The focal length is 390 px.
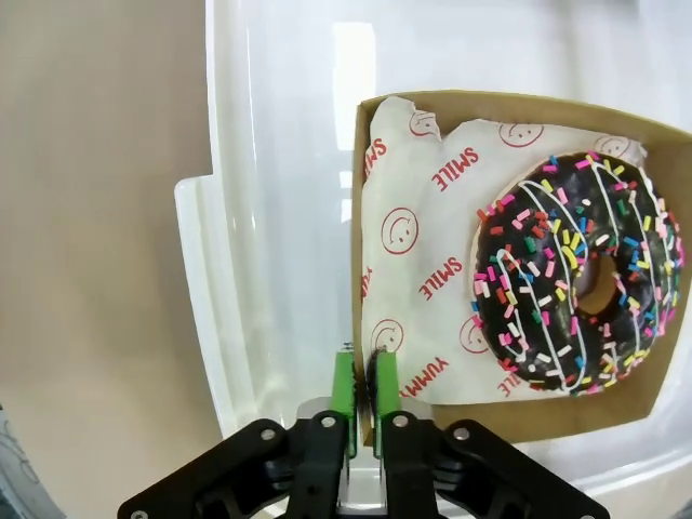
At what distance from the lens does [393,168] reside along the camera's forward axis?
0.133 m

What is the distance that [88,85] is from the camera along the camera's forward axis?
151mm

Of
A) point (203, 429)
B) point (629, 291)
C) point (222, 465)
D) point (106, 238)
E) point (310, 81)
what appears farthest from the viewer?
point (203, 429)

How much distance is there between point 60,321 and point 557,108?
0.885 ft

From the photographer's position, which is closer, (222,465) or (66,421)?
(222,465)

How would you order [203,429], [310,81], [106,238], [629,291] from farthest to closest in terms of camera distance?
[203,429]
[106,238]
[310,81]
[629,291]

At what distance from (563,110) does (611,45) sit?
0.214ft

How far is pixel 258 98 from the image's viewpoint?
14.2cm

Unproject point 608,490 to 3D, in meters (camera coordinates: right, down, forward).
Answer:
(0.153, 0.131, 0.166)

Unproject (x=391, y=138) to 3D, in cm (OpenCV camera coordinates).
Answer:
(1.5, -4.4, 12.7)

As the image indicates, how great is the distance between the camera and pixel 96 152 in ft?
0.526

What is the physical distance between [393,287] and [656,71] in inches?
6.51

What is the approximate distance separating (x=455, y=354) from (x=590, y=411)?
0.249 ft

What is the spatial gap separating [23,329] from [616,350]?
1.075 feet

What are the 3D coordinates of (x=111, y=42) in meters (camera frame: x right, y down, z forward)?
(-0.116, -0.111, 0.145)

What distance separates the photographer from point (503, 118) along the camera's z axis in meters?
0.131

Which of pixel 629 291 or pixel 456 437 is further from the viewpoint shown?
pixel 629 291

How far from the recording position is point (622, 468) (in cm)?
16.9

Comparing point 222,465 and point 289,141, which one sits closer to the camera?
point 222,465

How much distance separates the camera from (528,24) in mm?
128

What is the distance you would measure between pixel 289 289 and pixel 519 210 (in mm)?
96

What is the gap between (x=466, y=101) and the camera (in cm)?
12.0

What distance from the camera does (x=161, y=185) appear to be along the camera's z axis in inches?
6.40
